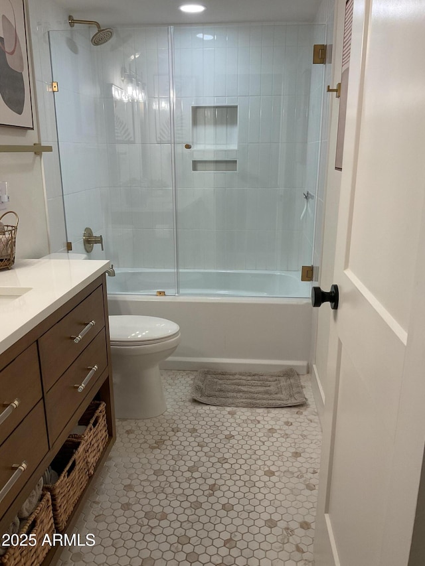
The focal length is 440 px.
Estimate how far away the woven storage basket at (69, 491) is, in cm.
152.7
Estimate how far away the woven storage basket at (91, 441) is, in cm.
178.4
